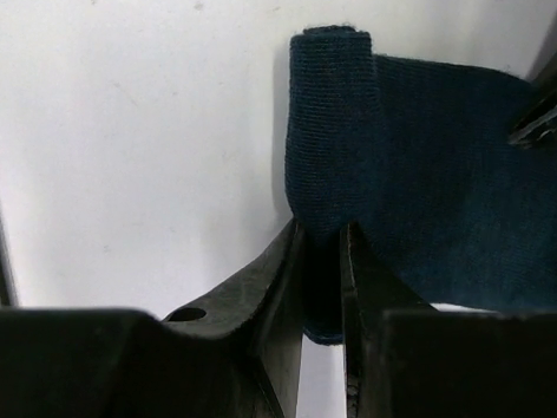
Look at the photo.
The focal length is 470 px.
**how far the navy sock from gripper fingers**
5.3 centimeters

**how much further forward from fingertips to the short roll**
0.8 centimeters

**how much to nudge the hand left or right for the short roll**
right: 0.3 centimeters

